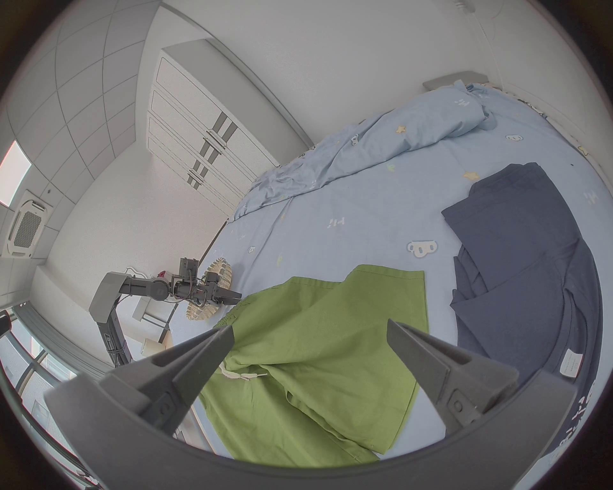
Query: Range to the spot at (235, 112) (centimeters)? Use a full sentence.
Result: Seen from the camera, the spot at (235, 112) lies at a depth of 100.6 cm.
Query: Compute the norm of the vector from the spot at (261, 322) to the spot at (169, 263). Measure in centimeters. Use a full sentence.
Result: The distance from the spot at (261, 322) to the spot at (169, 263) is 333.0 cm.
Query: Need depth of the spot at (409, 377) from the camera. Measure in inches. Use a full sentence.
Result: The spot at (409, 377) has a depth from the camera of 5.8 in.
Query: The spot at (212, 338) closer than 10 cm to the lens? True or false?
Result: True.
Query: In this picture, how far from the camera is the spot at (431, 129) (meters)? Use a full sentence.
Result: Along the camera's viewing axis, the spot at (431, 129) is 0.338 m out.
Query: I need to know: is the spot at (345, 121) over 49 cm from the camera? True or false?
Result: True.
